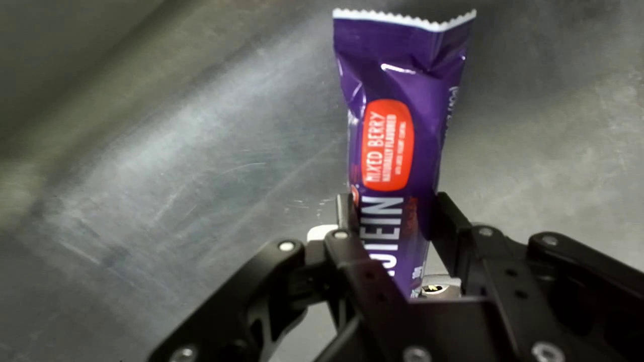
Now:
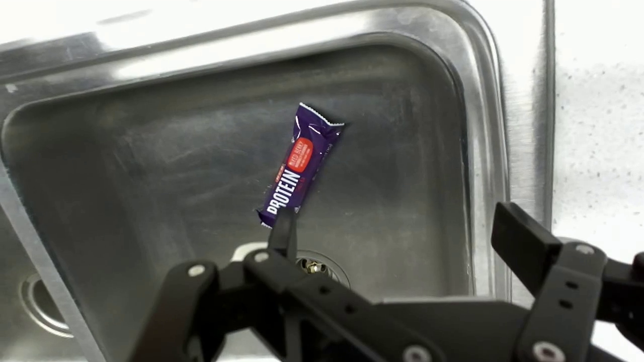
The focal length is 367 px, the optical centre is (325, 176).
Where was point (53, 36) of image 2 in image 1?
out of view
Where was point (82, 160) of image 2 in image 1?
[2, 284]
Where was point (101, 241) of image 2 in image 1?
out of view
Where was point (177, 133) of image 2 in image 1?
[141, 175]
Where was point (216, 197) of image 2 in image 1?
[247, 248]
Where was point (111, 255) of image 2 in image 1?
out of view
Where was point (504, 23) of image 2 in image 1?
out of view
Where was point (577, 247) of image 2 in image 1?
on the gripper
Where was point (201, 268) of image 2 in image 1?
on the gripper
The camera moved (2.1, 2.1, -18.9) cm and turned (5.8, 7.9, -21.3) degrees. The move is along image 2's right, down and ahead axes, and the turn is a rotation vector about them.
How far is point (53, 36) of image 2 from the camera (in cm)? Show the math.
Match in image 1: out of view, so can't triangulate
Depth by eye ≈ 24.7 cm
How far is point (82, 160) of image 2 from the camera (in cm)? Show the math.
Match in image 1: (2, 284)
Lens distortion: small
Without the rotation = (2, 284) rotated by (-5.8, -7.9, 21.3) degrees = (-138, 185)
Shift in x = -138 - 82 = -220 px
Pixels from centre = -138 - 325 = -463 px
Depth = (focal length * move right - pixels from centre * move ahead) / shift = (367 * 2.1 - (-463) * (-18.9)) / (-220) = (770.7 - 8750.7) / (-220) = -7980 / (-220) = 36.3 cm
